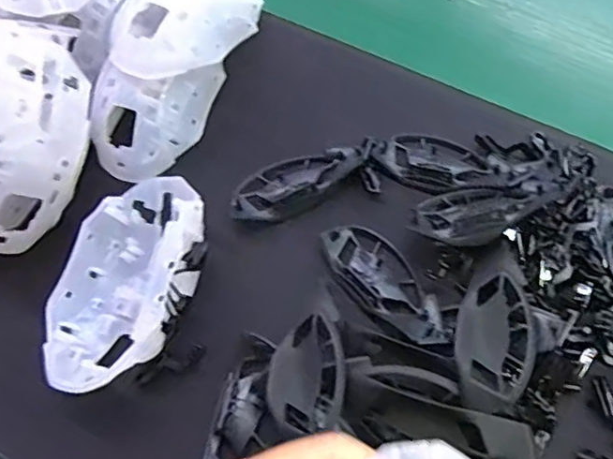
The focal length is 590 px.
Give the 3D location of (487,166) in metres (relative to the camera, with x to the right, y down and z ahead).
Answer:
(0.101, -0.035, 0.315)

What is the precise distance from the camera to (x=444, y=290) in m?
0.303

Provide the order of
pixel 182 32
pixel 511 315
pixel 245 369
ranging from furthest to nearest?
pixel 182 32 → pixel 245 369 → pixel 511 315

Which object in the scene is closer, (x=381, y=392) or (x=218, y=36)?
(x=381, y=392)

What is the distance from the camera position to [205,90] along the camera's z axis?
379 mm

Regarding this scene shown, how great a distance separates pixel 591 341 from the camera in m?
0.271

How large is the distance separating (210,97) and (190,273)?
0.125 metres

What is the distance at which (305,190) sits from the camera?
33.7 centimetres

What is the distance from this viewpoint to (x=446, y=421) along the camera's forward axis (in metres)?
0.265

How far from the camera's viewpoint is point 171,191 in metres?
0.343

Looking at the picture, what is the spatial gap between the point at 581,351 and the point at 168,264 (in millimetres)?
203

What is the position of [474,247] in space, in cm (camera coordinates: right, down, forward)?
(8.8, 0.9, 29.8)

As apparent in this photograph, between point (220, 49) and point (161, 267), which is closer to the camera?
point (161, 267)

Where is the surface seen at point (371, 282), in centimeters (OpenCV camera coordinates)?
(3.5, 2.7, 30.6)

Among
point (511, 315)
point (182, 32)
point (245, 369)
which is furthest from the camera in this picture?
point (182, 32)

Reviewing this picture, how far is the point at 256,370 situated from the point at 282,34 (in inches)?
9.50

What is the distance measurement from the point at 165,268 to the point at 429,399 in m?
0.140

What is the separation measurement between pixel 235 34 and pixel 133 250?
5.88 inches

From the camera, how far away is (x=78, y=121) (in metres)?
0.352

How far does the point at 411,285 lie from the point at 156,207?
0.150 m

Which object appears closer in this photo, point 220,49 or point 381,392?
point 381,392

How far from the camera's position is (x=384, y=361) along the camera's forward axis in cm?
27.8

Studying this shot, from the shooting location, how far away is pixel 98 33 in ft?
1.336
